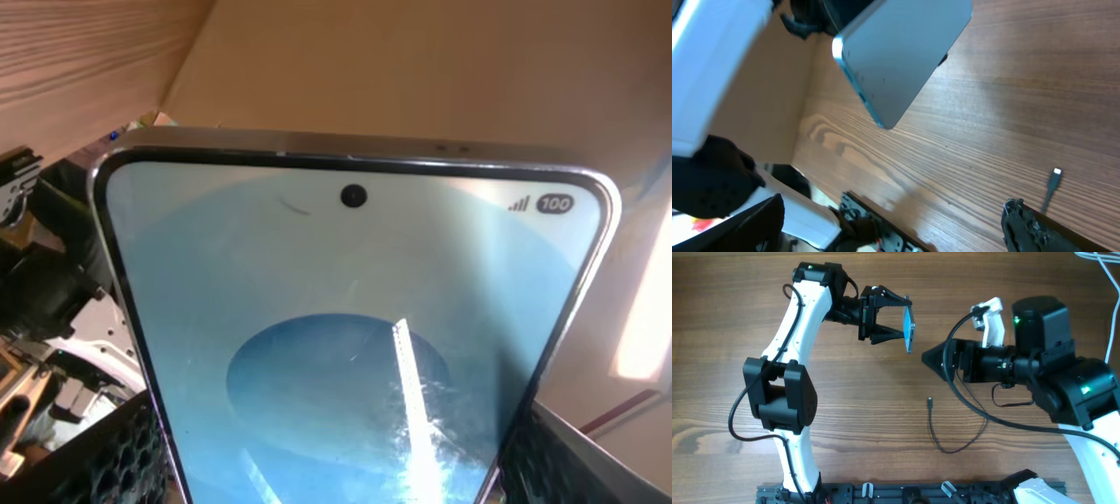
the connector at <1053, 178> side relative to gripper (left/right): right
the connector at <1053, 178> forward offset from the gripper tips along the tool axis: 200 mm
